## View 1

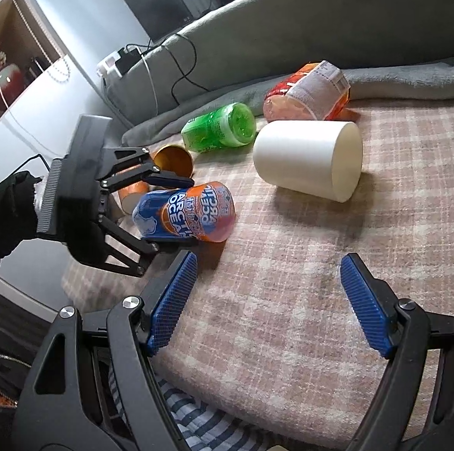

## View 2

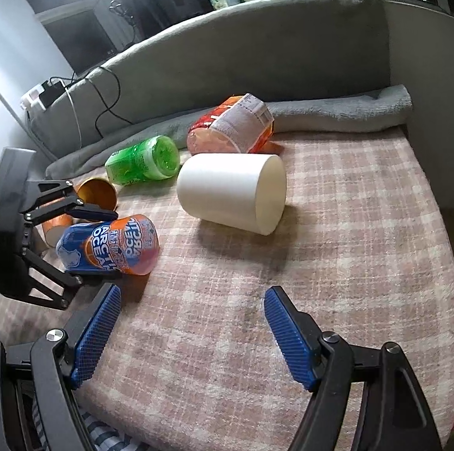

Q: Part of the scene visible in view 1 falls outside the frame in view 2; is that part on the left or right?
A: left
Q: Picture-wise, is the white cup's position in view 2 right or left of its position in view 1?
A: left
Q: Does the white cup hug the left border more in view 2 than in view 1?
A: yes
